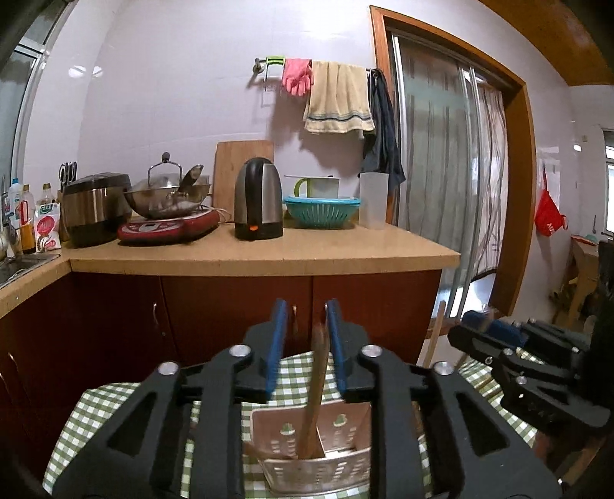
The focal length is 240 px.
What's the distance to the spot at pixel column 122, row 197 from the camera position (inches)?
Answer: The spot at pixel column 122, row 197 sits about 25.6 in away.
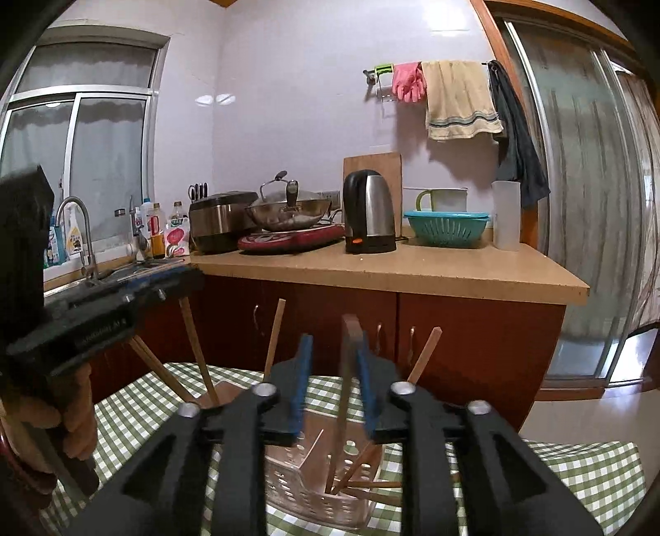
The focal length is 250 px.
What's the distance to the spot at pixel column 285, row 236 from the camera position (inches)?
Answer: The spot at pixel column 285, row 236 sits about 30.3 in away.
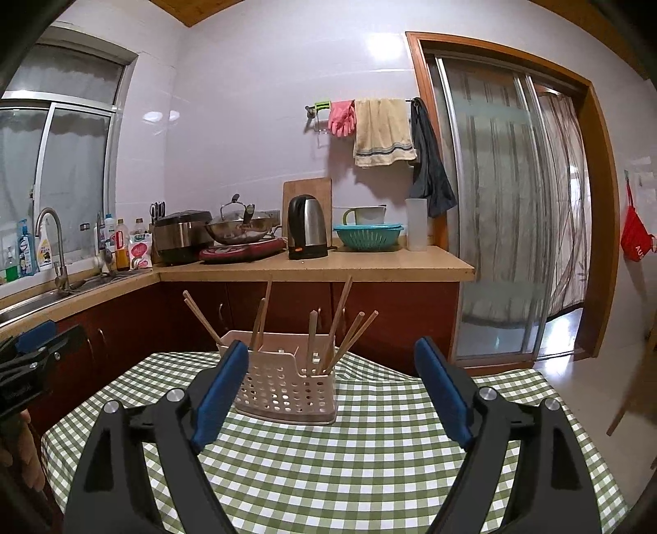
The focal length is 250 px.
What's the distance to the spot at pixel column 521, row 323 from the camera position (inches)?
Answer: The spot at pixel column 521, row 323 sits about 53.5 in away.
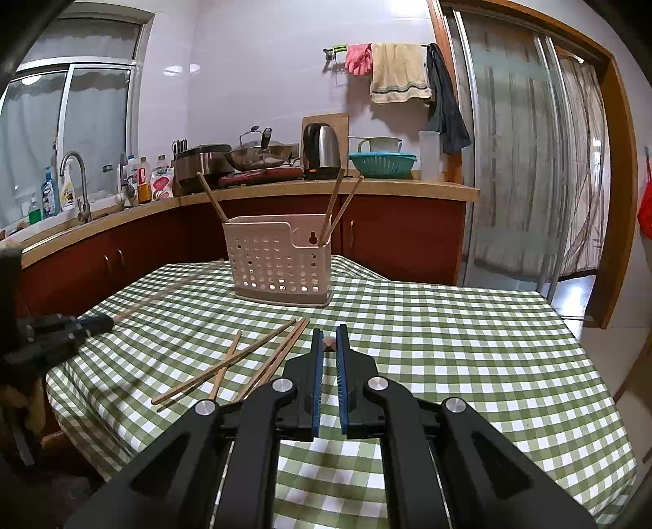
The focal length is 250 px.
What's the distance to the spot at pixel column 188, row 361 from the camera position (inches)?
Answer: The spot at pixel column 188, row 361 sits about 11.2 in away.
